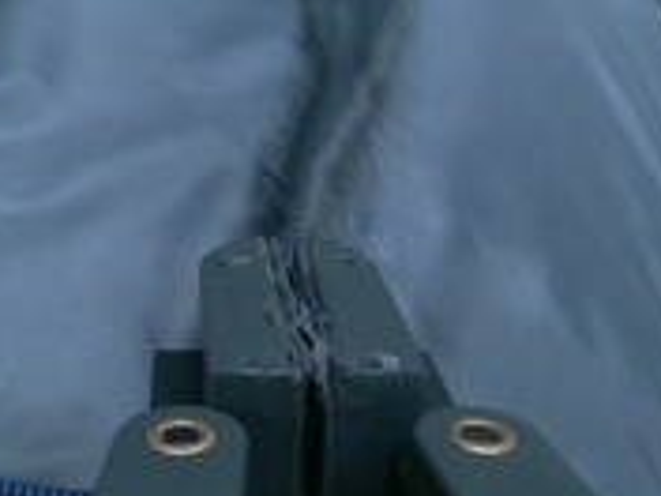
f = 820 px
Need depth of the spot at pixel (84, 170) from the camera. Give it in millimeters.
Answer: The distance from the camera to the spot at pixel (84, 170) is 190 mm.
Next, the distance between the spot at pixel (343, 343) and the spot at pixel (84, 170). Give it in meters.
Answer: The real-world distance between the spot at pixel (343, 343) and the spot at pixel (84, 170) is approximately 0.126 m.
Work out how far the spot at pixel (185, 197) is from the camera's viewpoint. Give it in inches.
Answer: Along the camera's viewing axis, the spot at pixel (185, 197) is 7.5 in out.
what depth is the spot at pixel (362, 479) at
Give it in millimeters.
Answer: The camera sees the spot at pixel (362, 479) at a depth of 79 mm.
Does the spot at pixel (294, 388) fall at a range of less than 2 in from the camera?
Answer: No
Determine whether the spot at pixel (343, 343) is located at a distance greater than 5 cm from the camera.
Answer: Yes
